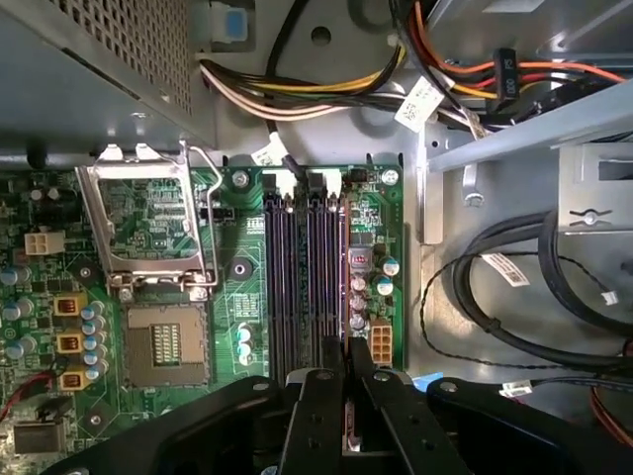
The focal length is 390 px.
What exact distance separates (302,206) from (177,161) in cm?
5.7

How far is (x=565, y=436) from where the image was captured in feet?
0.273

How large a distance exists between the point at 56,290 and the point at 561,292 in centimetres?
24.3

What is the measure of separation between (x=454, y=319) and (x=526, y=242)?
0.057 meters

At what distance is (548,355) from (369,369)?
11.7 cm

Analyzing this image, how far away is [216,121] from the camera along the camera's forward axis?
0.193m

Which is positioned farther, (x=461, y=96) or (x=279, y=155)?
(x=279, y=155)

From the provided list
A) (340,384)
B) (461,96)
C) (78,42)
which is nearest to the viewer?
(78,42)

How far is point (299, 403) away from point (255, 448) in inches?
0.80

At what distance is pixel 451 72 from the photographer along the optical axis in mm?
159

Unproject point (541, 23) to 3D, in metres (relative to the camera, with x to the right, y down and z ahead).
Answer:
(0.083, -0.081, 0.144)

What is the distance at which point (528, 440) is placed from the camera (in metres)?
0.087

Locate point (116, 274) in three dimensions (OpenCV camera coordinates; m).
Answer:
(-0.094, 0.015, 0.182)

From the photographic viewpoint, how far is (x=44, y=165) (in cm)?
18.7

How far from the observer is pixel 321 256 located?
186mm

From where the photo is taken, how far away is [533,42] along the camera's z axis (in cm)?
15.9

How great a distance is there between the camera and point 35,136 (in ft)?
0.488

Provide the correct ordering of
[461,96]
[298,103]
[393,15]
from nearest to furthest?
[393,15], [461,96], [298,103]

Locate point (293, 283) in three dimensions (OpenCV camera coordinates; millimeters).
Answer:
(-12, 20, 187)

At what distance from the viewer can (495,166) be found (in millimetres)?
203

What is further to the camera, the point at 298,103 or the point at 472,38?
the point at 298,103

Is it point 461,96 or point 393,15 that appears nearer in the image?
point 393,15

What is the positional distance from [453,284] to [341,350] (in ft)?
0.267
